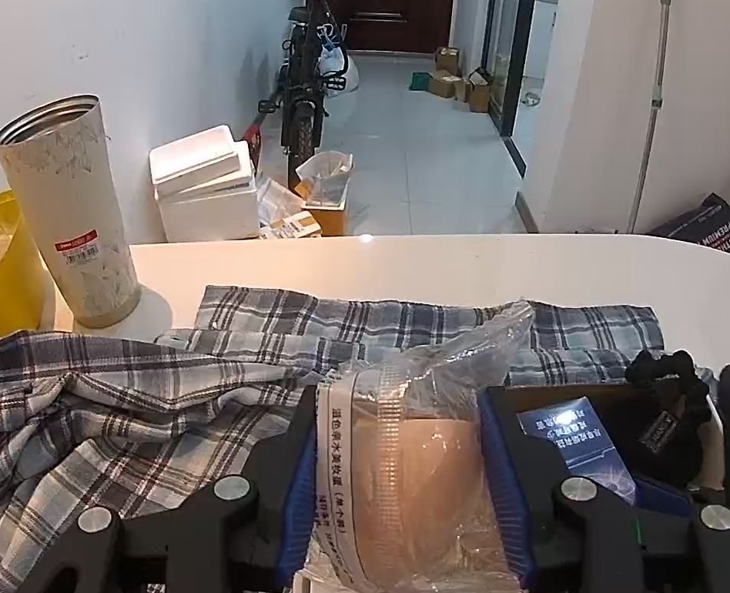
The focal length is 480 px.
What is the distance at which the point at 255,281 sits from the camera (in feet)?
1.258

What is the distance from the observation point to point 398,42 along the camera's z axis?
3530 millimetres

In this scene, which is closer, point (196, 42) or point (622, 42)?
point (622, 42)

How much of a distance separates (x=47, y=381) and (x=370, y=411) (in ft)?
0.801

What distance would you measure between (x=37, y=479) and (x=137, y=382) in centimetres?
9.5

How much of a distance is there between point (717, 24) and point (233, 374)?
1617 millimetres

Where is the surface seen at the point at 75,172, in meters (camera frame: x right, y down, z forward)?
(-0.189, -0.077, 0.258)

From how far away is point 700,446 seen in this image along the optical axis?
211 mm

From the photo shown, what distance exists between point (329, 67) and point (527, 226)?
4.872 ft

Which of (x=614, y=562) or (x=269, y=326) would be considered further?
(x=269, y=326)

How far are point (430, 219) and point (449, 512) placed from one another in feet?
5.735

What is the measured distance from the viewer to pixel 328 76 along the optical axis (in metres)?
2.262

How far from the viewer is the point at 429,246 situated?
424mm

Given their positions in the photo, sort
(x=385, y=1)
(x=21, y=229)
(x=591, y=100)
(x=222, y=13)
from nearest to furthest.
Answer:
(x=21, y=229) → (x=591, y=100) → (x=222, y=13) → (x=385, y=1)

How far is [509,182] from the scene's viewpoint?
2.034m

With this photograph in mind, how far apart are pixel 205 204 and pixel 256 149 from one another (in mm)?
428

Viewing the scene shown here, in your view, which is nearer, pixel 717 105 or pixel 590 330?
pixel 590 330

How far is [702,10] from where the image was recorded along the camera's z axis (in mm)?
961

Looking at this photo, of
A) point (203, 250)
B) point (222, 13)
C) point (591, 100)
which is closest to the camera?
point (203, 250)

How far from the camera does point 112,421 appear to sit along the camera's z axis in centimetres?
24.8

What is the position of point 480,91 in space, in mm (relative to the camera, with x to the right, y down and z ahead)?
(678, -1233, 2596)

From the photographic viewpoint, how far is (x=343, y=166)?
5.006ft

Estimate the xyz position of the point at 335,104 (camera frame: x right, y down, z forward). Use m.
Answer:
(-0.194, -1.162, 2.710)
